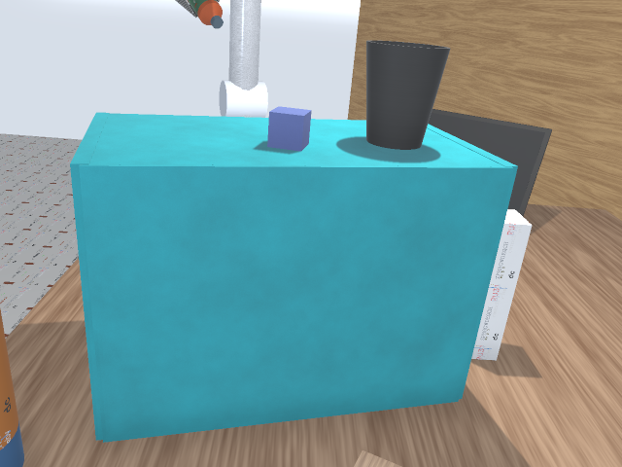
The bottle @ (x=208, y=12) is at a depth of 1353 mm.
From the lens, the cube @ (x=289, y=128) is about 473 mm away.
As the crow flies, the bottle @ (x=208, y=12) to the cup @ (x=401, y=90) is 1026 mm.
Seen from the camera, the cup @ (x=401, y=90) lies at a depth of 488 mm.
